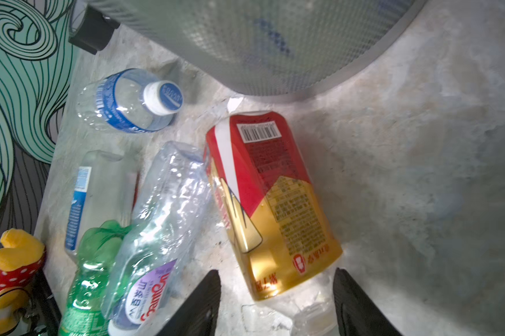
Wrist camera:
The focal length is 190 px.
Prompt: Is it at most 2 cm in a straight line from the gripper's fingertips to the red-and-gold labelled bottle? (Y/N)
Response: N

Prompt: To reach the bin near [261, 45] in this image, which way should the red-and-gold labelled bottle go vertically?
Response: up

